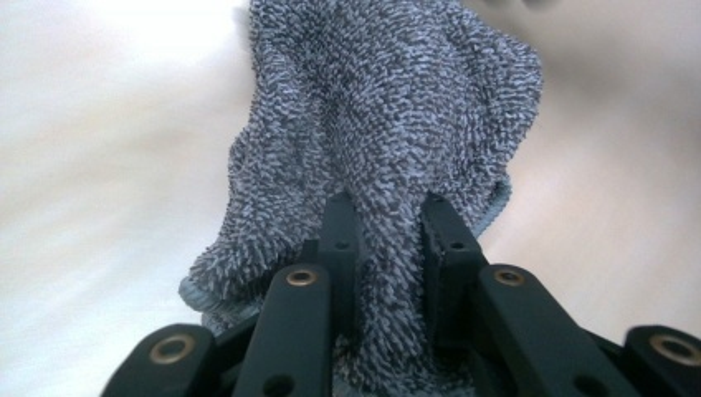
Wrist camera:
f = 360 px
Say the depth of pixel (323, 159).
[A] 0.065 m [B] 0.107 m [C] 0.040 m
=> B
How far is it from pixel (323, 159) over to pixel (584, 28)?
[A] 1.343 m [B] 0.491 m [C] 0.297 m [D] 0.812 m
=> C
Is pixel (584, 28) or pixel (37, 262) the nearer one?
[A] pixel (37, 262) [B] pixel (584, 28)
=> A
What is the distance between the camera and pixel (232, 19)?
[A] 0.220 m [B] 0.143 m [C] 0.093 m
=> A
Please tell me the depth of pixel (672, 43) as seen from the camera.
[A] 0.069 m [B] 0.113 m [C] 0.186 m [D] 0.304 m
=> D
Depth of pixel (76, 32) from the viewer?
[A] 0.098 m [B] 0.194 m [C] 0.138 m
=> B
